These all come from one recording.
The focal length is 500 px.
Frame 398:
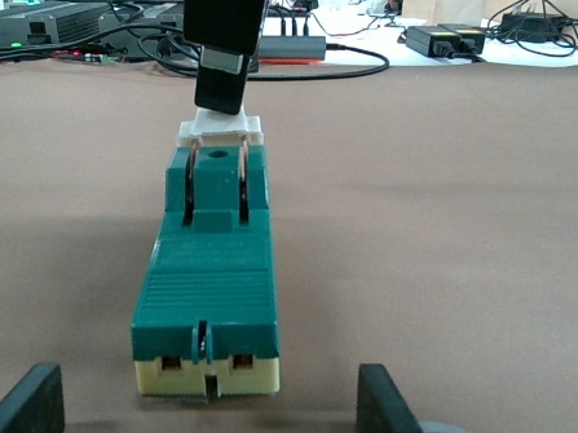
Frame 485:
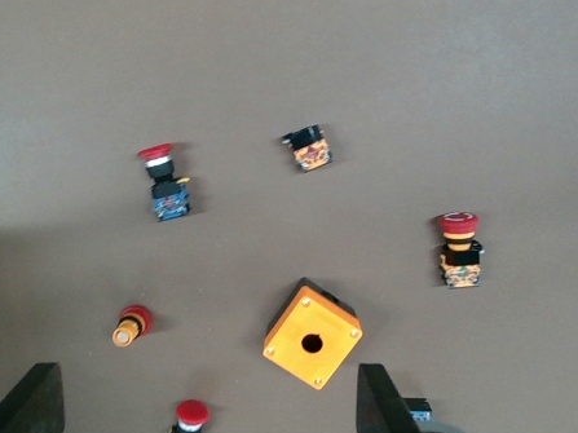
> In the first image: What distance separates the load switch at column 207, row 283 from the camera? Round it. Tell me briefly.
Depth: 16 cm.
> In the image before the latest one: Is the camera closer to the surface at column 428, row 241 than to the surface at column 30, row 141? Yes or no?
yes
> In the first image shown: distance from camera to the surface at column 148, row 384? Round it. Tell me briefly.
It's roughly 15 cm from the lens.
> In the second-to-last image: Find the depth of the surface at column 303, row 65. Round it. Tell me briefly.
That's 62 cm.
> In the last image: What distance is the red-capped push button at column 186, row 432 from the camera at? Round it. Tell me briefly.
57 cm or so.
